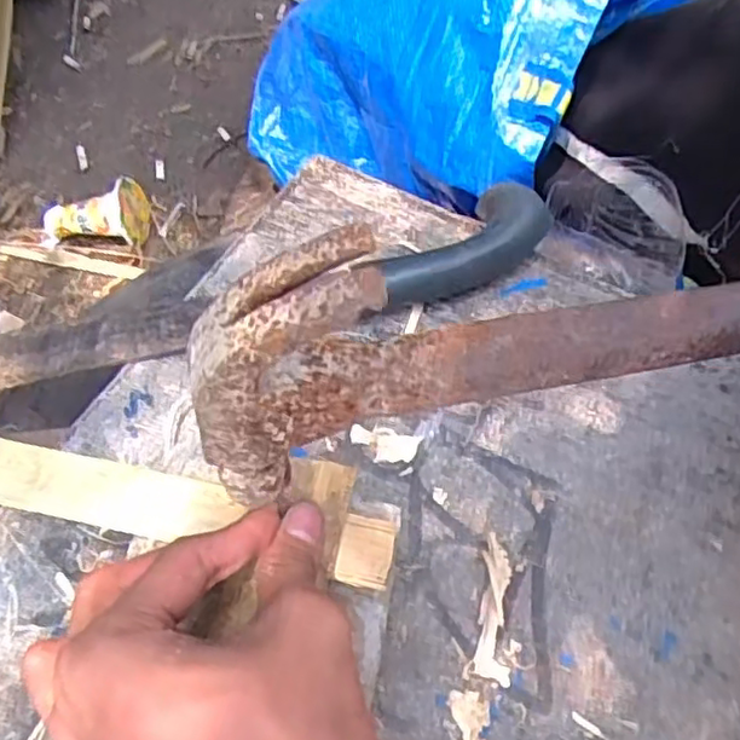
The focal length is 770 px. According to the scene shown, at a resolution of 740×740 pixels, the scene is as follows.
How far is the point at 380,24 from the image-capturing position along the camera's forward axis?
0.62m

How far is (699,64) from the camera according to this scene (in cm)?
47.4

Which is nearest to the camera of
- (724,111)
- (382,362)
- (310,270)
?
(310,270)

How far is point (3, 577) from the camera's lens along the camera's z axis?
1.194 ft

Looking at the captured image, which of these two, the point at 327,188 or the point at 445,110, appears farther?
the point at 445,110

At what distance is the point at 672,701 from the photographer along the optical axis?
345mm

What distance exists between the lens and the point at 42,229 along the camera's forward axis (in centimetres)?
80.7

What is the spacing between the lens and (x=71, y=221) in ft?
2.58

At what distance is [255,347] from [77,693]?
110 millimetres

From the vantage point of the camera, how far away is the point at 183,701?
195mm

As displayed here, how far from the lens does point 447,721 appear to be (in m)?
0.34

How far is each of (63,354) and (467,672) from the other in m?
0.27

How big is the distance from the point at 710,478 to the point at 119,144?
0.74 meters

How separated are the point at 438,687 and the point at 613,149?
15.10 inches

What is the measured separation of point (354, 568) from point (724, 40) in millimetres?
387

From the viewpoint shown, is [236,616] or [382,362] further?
[236,616]

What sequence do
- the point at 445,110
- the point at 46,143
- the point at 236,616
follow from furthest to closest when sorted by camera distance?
the point at 46,143 > the point at 445,110 > the point at 236,616

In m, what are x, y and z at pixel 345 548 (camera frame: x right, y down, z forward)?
(-0.009, 0.067, 0.290)

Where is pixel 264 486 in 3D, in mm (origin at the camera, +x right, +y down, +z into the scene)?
(-31, 34, 227)

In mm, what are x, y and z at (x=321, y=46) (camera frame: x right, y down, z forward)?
(-45, -295, 702)

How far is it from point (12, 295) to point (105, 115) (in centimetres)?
25.7

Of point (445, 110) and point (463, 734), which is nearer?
point (463, 734)

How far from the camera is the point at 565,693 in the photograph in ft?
1.14
